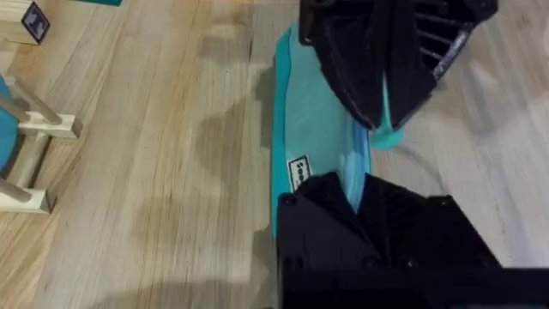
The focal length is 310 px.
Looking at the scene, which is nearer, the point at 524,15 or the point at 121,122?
the point at 121,122

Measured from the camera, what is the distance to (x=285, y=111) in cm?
26.0

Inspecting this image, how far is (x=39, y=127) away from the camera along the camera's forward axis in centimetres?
25.8

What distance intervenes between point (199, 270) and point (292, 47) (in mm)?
203

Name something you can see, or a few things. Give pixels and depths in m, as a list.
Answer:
- bag (313,147): 0.219 m

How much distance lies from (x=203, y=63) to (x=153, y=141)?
0.098m

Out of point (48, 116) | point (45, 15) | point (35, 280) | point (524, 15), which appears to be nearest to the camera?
point (35, 280)

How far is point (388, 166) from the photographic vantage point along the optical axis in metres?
0.286

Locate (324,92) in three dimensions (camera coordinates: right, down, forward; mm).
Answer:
(36, -45, 216)

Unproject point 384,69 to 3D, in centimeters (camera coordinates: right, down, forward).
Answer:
(5.4, -4.2, 15.1)

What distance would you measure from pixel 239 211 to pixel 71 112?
0.587 ft

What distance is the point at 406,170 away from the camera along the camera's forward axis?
0.286m

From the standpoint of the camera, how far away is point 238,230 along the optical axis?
25.1cm

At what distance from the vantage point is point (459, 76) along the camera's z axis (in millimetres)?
339

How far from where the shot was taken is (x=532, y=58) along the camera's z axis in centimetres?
35.9

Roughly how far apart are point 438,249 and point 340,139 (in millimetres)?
92

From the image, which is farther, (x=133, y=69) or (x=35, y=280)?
(x=133, y=69)

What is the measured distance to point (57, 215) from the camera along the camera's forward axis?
0.803ft
